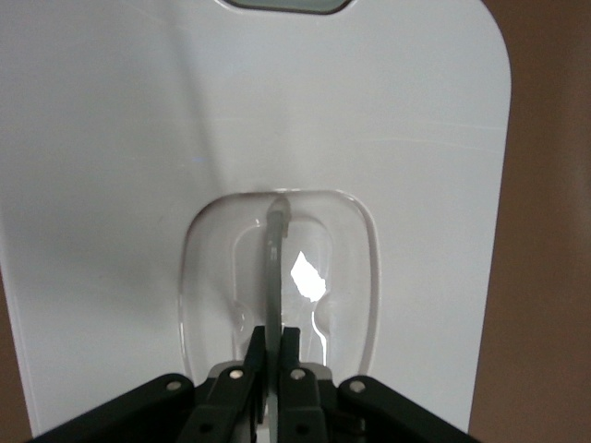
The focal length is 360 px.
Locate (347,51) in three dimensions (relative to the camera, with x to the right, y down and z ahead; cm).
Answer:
(2.2, -7.8, 15.9)

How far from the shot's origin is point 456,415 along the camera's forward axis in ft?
0.747

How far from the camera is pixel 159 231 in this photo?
0.160 m

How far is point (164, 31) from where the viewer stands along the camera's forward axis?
0.140m

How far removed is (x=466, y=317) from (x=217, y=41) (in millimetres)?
196

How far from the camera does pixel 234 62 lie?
0.489 feet

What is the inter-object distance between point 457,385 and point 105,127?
23.8 centimetres

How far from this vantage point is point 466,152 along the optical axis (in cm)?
18.4

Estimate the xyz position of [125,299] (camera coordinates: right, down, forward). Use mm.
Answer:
(-79, 34, 161)

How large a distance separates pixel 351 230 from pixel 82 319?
0.132m

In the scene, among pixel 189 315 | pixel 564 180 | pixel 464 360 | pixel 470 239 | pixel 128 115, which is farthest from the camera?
pixel 564 180

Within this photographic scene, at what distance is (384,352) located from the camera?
0.206m

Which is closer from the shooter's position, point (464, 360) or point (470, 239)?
point (470, 239)

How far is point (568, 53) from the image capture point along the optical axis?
342mm

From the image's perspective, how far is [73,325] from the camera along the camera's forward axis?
15.7 centimetres

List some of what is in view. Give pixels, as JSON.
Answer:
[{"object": "clear recessed handle", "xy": [277, 277]}]

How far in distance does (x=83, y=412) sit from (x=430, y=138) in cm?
21.4

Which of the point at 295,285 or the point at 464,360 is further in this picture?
the point at 464,360
